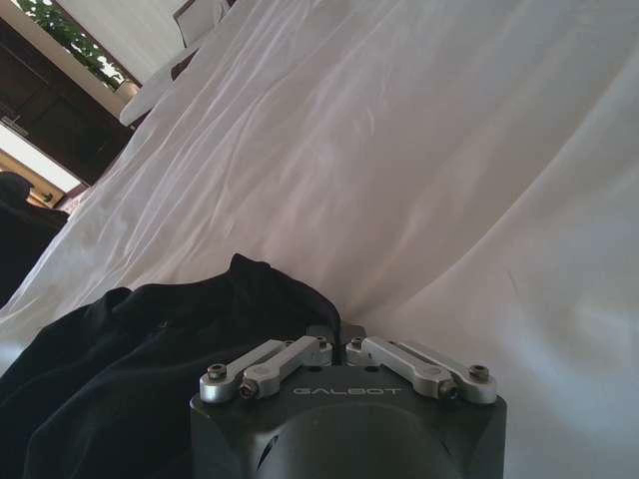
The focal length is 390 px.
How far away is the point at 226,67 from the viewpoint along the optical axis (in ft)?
2.53

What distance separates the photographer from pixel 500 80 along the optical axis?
0.26 meters

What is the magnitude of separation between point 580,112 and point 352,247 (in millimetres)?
144

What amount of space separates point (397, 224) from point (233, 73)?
0.57m

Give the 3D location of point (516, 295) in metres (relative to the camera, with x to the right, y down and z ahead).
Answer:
(0.088, 0.023, 0.169)

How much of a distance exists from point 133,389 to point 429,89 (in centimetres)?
27.9

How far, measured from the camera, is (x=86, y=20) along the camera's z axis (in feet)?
11.60

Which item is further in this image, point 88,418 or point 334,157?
point 334,157

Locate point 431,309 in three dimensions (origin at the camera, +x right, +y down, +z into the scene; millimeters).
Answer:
(57, 33, 191)

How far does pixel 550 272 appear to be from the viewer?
166 mm

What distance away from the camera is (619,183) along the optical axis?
0.17 metres

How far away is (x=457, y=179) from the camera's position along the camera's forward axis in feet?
0.76

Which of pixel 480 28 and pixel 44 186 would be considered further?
pixel 44 186

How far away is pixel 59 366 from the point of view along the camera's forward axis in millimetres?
318

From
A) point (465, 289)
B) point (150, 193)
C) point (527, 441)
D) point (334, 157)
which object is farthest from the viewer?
point (150, 193)

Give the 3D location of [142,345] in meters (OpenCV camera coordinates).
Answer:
(-0.120, 0.072, 0.269)

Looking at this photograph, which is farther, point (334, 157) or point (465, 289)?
point (334, 157)

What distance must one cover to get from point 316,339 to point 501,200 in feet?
0.41

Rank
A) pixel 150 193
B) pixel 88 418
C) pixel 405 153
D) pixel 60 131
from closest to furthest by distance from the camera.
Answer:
1. pixel 88 418
2. pixel 405 153
3. pixel 150 193
4. pixel 60 131

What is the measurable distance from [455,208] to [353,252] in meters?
0.06

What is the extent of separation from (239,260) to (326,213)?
7.0 cm

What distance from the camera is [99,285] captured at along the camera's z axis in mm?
452

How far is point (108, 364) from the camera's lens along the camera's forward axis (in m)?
0.30
